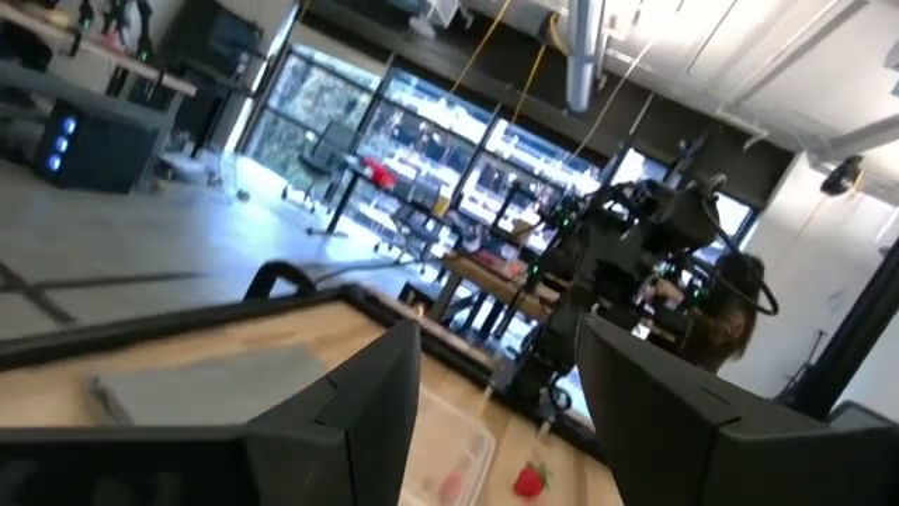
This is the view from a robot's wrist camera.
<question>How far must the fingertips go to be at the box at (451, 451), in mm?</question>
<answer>373</answer>
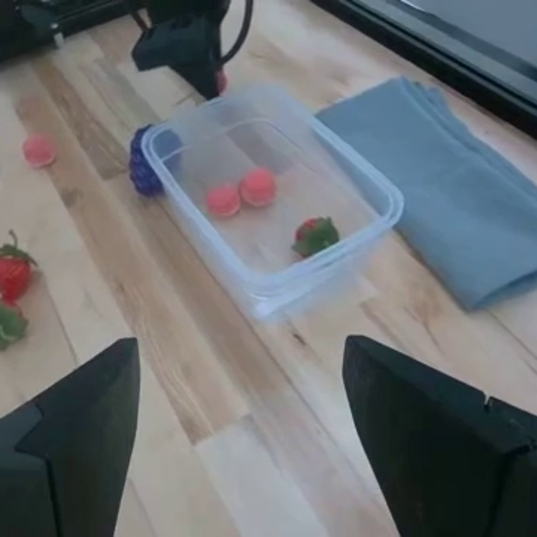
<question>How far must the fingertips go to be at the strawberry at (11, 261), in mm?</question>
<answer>318</answer>
